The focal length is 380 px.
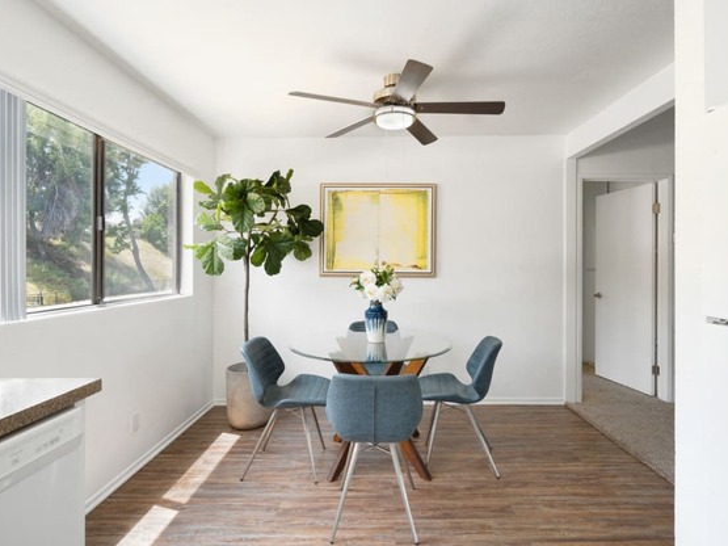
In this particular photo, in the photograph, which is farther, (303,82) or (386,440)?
(303,82)

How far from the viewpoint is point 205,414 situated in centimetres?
360

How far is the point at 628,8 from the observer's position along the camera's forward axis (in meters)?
1.86

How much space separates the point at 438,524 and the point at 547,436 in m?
1.48

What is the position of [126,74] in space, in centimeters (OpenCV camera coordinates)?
(-155, -130, 254)

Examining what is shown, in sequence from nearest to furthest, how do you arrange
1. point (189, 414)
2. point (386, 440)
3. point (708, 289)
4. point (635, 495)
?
point (708, 289) < point (386, 440) < point (635, 495) < point (189, 414)

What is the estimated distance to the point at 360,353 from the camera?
7.58ft

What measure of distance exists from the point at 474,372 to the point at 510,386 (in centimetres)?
133

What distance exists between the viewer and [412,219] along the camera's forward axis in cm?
375

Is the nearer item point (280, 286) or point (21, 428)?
point (21, 428)

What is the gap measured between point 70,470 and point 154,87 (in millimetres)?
2608

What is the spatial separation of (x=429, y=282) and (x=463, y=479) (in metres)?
1.82

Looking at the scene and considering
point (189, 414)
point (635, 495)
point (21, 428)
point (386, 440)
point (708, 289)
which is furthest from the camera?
point (189, 414)

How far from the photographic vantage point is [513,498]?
2213 millimetres

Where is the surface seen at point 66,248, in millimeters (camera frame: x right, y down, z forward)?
(-1683, -138, 2214)

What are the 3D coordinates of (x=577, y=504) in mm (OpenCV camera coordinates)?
(1232, 1331, 2145)

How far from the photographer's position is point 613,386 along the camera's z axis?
13.4 feet

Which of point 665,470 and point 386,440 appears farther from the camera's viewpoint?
point 665,470

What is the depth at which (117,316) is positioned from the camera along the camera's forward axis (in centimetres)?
244

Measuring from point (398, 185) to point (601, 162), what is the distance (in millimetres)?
2007

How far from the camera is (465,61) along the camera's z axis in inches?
92.4

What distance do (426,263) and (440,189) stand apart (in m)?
0.74

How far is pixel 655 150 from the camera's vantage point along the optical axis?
365 cm
